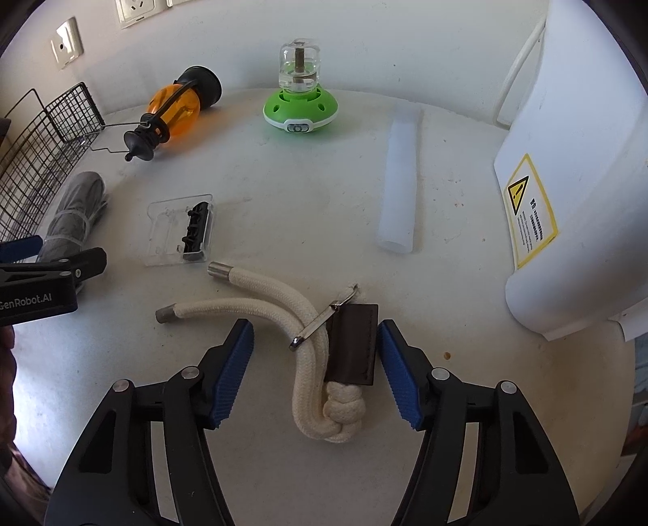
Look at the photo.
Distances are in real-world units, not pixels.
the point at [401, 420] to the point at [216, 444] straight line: 10 cm
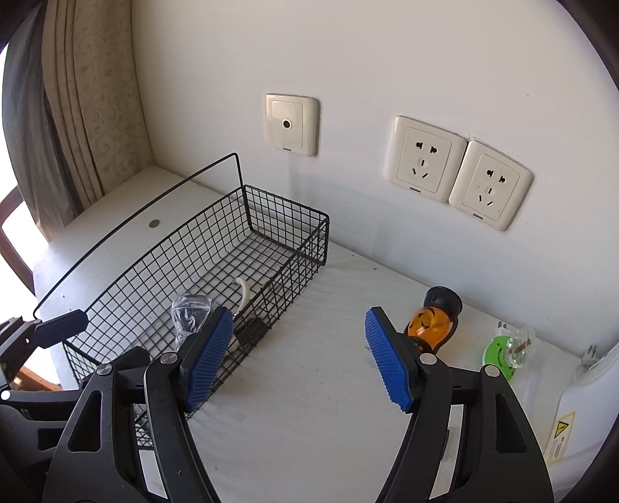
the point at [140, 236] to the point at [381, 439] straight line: 51 cm
